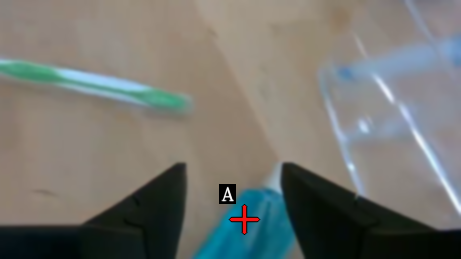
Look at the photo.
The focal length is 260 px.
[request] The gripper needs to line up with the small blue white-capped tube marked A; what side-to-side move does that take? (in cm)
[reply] Right 0.8 cm.
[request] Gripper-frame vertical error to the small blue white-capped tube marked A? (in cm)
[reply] Down 3.8 cm.
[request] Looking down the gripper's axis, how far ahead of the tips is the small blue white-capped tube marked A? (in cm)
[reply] About 1.6 cm.
